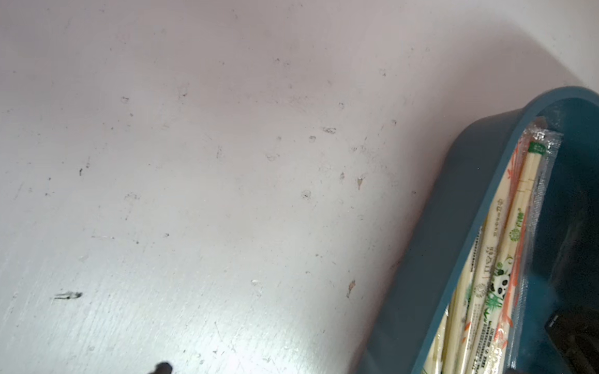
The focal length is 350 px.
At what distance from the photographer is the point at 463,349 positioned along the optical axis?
0.224m

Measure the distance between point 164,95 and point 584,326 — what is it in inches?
10.05

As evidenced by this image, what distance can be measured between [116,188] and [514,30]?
26.0 centimetres

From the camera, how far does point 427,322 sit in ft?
0.537

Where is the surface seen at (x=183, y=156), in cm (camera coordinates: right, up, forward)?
(-5.8, 1.4, 18.5)

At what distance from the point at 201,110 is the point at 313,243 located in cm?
9.2

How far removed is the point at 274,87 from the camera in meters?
0.193

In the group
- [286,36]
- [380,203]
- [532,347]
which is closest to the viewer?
[286,36]

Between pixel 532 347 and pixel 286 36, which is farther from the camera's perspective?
pixel 532 347

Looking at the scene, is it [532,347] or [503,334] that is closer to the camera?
[503,334]

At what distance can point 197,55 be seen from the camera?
18.3 centimetres

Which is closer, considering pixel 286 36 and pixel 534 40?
pixel 286 36

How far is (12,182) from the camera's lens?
0.170 metres

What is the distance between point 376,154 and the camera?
0.689 feet

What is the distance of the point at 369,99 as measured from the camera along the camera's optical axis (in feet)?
0.675

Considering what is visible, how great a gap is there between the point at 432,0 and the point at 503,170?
0.112 meters

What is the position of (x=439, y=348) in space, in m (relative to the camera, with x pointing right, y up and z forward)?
(0.093, -0.100, 0.218)

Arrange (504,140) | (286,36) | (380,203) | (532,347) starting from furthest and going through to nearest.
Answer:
(532,347) → (380,203) → (286,36) → (504,140)

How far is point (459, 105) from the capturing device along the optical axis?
22.1 centimetres

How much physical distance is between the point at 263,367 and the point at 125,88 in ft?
0.522

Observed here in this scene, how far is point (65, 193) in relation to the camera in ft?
0.573

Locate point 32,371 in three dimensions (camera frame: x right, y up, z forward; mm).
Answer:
(-127, -83, 178)

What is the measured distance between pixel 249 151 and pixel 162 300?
0.086 m
